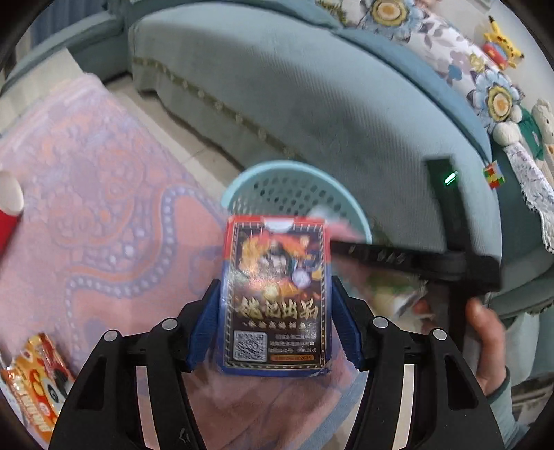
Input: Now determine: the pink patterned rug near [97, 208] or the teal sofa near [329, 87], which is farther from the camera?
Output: I'd go with the teal sofa.
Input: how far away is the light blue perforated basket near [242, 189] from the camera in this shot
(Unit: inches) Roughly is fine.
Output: The camera is 13 in from the light blue perforated basket near [242, 189].
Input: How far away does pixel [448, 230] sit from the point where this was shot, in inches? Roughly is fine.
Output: The depth is 5 in.
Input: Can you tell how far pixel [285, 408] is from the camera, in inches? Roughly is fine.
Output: Close to 3 in.
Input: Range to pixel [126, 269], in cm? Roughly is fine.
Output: It's 9 cm away.
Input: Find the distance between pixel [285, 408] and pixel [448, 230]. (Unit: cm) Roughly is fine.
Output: Roughly 15 cm in a straight line.
